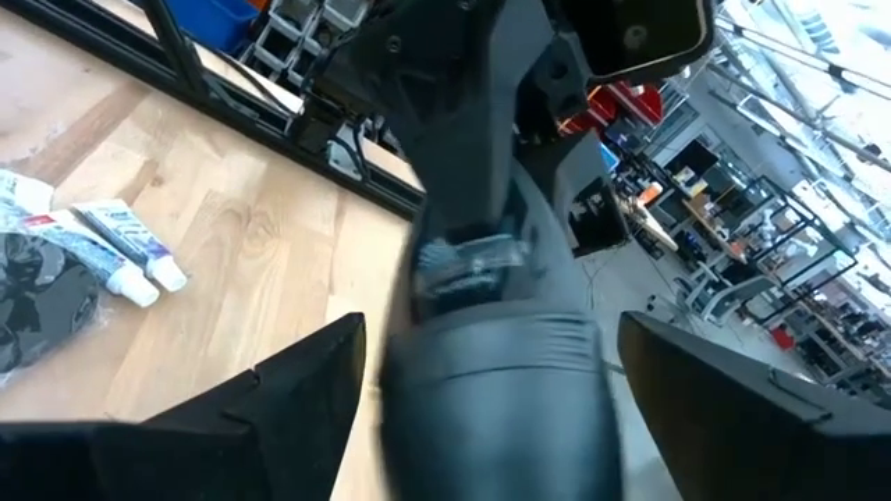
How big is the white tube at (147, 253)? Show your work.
Real size ≈ 9.9 cm
Edge pixels: (95, 201), (181, 287)
Size in pixels = √((181 − 95)² + (287 − 201)²) = 122 px
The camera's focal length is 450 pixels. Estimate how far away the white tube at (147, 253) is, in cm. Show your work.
Distance from the camera = focal length × real size ÷ size in pixels = 450 × 9.9 ÷ 122 = 36.5 cm
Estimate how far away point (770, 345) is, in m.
4.943
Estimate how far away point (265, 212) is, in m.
0.483
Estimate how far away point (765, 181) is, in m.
4.971
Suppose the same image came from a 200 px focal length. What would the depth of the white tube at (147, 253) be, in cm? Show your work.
Distance from the camera = focal length × real size ÷ size in pixels = 200 × 9.9 ÷ 122 = 16.2 cm
